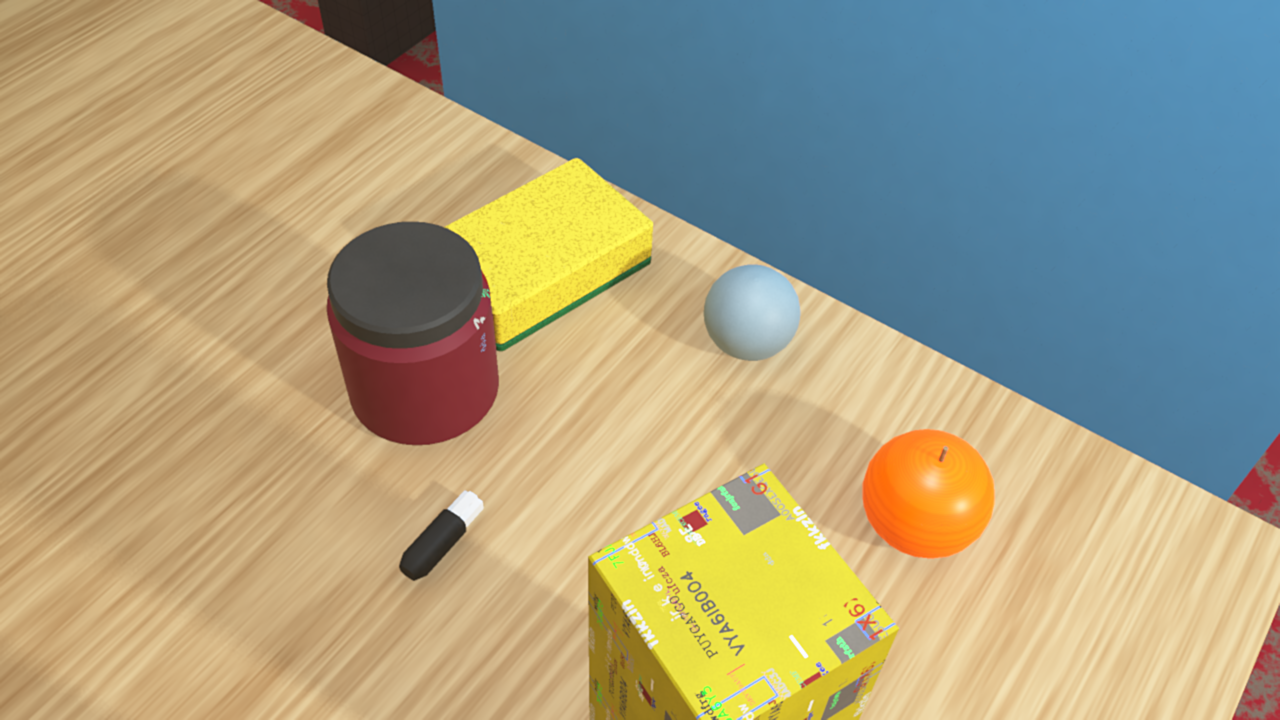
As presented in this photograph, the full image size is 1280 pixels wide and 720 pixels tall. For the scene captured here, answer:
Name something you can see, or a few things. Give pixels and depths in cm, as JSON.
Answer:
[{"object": "plug", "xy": [439, 536], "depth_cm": 58.9}, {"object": "ball", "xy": [751, 312], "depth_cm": 64.2}]

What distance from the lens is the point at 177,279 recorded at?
27.87 inches

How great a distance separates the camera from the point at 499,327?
0.66 metres

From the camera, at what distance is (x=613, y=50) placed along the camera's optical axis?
3.943 feet

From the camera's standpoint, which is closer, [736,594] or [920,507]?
[736,594]

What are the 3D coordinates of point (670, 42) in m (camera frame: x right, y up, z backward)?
(0.029, 0.304, -1.147)

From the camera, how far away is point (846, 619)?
36.8 centimetres

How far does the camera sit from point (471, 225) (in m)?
0.69

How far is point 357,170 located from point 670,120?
51.0 cm

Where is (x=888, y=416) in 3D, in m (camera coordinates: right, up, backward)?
(0.137, -0.031, -0.660)

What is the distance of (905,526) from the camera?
570mm

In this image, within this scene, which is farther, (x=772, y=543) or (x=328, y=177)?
(x=328, y=177)

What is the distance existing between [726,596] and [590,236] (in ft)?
1.16

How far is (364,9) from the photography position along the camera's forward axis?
6.760 ft

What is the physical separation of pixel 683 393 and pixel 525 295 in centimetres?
10.3

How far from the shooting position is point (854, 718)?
41.9cm

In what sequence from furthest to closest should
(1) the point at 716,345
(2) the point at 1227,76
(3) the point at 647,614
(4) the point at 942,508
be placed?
(2) the point at 1227,76, (1) the point at 716,345, (4) the point at 942,508, (3) the point at 647,614

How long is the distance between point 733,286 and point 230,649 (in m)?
0.31
